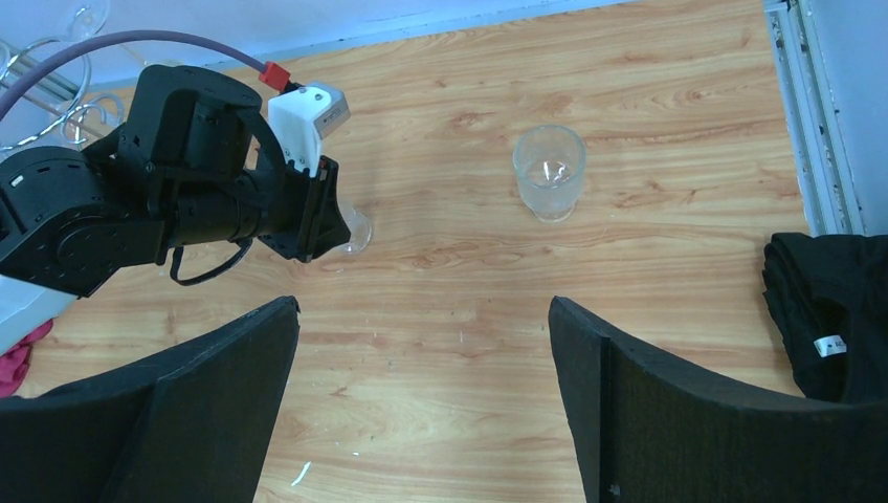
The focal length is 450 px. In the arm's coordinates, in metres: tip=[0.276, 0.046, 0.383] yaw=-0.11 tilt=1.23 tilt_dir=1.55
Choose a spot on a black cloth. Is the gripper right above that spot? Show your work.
Black cloth: at (824, 275)
Spot straight below the gripper: (520, 381)
Offset right in the picture ≈ 0.270 m
Offset up in the picture ≈ 0.079 m
Picture right, in the arm's axes = (cos(yaw), sin(yaw)) = (cos(-0.11), sin(-0.11)) = (0.994, -0.110)
Picture up, in the arm's axes = (-sin(yaw), cos(yaw)) = (0.110, 0.994)
Move = offset right * picture right + offset up * picture up = 0.270 * (0.994, -0.110) + 0.079 * (0.110, 0.994) = (0.277, 0.049) m
Target = tip + move = (0.276, 0.046) + (0.277, 0.049) = (0.553, 0.095) m
Length of the move = sqrt(0.277^2 + 0.049^2) = 0.281 m
Lined up (within 0.02 m)? 0.281 >= 0.02, so no
